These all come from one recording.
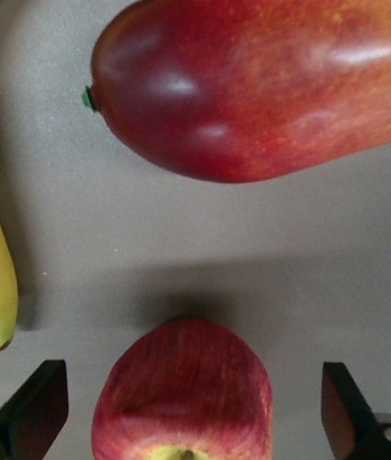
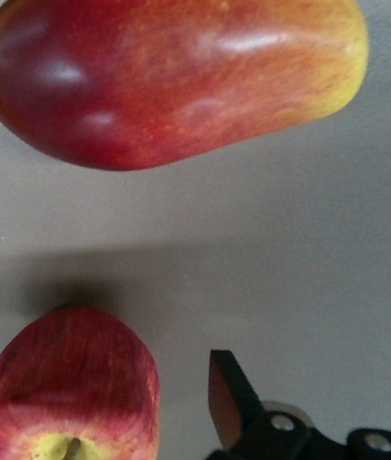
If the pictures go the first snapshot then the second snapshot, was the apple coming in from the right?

yes

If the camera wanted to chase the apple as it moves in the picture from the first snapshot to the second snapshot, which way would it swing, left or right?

left

